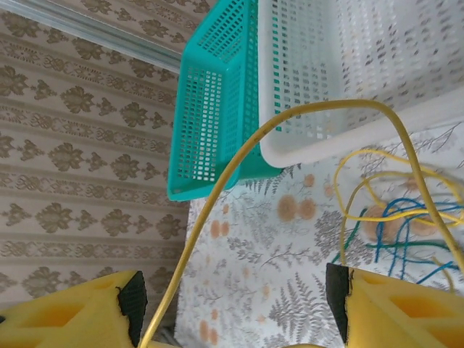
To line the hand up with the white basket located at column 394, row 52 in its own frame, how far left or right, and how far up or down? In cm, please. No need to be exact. right 18 cm and up 6 cm
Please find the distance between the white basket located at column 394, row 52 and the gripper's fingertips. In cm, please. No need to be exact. ~33 cm
